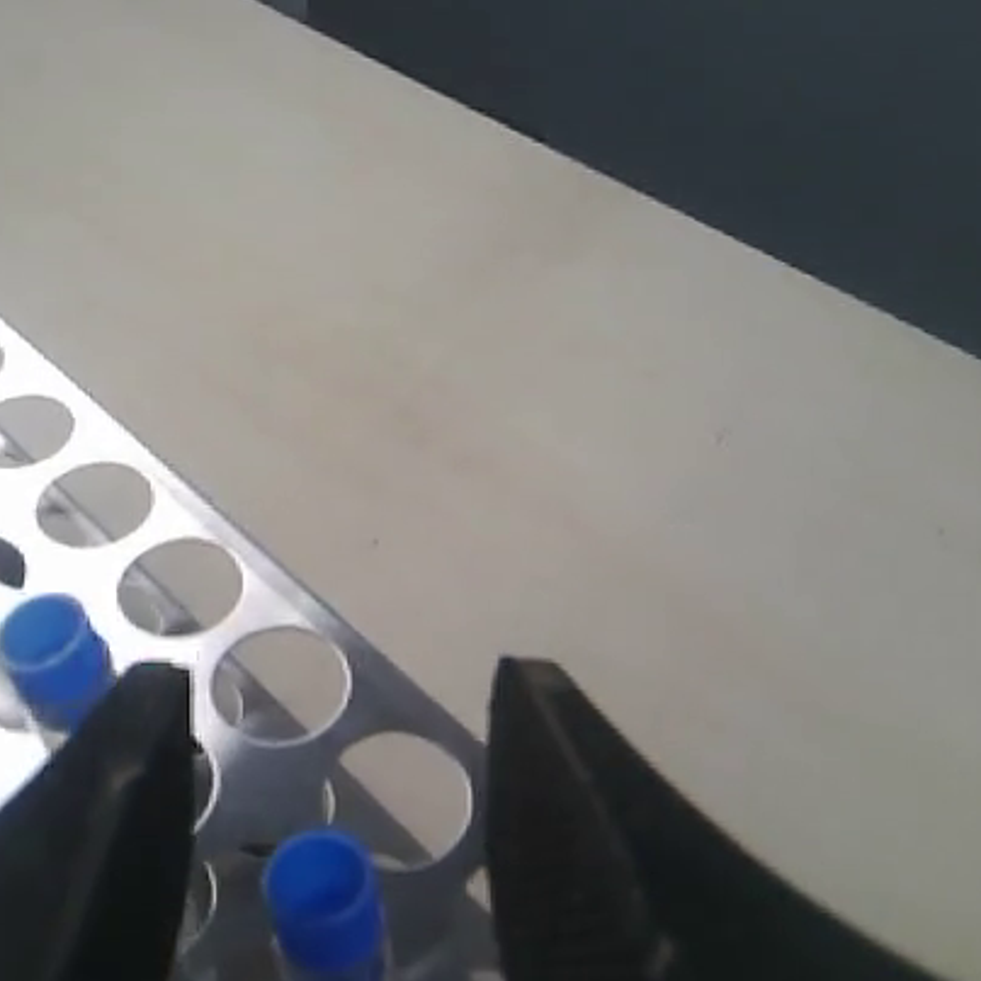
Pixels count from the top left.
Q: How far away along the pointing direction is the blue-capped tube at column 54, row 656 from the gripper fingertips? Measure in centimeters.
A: 2
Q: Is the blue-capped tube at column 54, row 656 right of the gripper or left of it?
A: left
